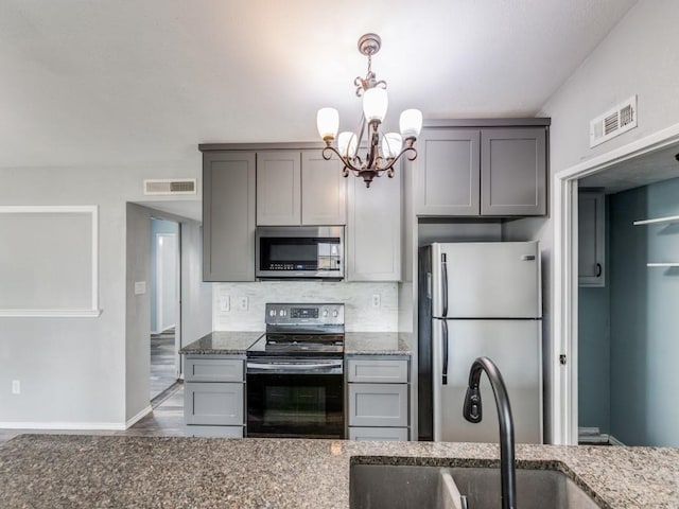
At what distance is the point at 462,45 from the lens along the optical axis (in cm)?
158

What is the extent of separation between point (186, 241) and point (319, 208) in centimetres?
271

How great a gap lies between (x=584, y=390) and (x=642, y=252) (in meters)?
1.25

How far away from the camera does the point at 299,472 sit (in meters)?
0.91

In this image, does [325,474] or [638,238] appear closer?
[325,474]

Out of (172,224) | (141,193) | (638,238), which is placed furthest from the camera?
(172,224)

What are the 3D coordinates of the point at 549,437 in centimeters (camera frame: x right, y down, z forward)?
(136, 119, 221)

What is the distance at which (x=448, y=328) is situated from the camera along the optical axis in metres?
2.21

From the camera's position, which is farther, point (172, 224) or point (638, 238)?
point (172, 224)

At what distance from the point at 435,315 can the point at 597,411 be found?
1981 millimetres

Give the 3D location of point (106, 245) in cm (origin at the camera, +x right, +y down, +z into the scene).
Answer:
(-218, -8, 318)

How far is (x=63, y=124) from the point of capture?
234 cm

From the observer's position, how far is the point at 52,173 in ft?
10.4

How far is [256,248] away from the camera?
2629 mm

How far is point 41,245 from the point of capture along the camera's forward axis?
10.5 ft

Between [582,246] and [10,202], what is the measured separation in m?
5.07

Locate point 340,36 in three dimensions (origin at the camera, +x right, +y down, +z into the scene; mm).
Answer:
(2, -965, 1505)

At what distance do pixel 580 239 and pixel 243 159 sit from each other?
274 centimetres

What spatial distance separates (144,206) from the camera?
11.1ft

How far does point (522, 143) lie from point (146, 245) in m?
3.50

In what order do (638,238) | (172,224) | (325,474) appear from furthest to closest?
1. (172,224)
2. (638,238)
3. (325,474)

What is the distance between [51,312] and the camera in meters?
3.16

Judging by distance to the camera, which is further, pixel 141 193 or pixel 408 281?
pixel 141 193
